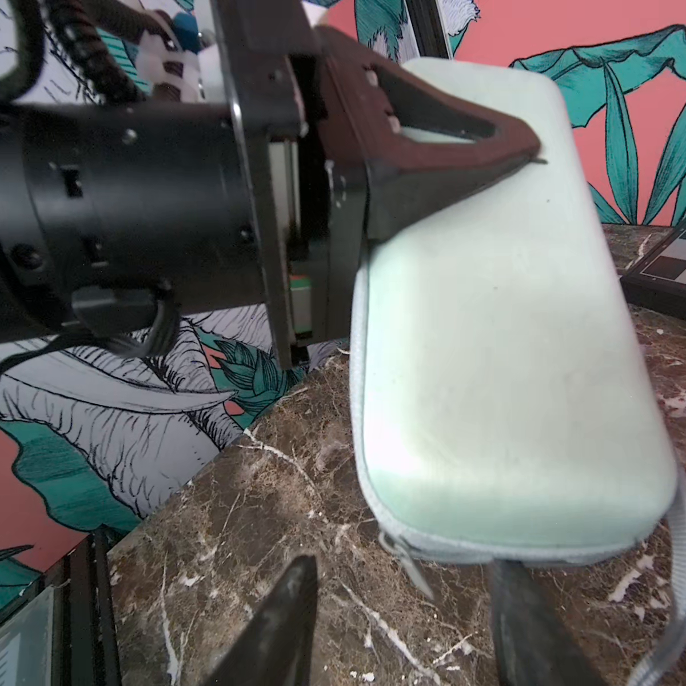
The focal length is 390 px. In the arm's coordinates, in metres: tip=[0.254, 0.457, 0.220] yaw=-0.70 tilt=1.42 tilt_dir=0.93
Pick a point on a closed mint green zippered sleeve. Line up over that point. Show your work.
Closed mint green zippered sleeve: at (501, 357)
Where the gripper would land: (417, 575)
Offset right in the picture ≈ 0.033 m
Offset up in the picture ≈ 0.031 m
Picture right, in the arm's axes = (cos(yaw), sin(yaw)) = (cos(-0.70), sin(-0.70)) = (0.765, -0.644)
Picture up, in the arm's axes = (-sin(yaw), cos(yaw)) = (0.644, 0.765)
Move = offset right × picture right + offset up × picture up = 0.033 × (0.765, -0.644) + 0.031 × (0.644, 0.765) = (0.045, 0.002) m
Target = tip + move = (0.254, 0.457) + (0.045, 0.002) = (0.299, 0.459) m
Length of the move = √(0.045² + 0.002²) = 0.045 m
Lined up before the move (within 0.02 m)? 0.045 ≥ 0.02, so no
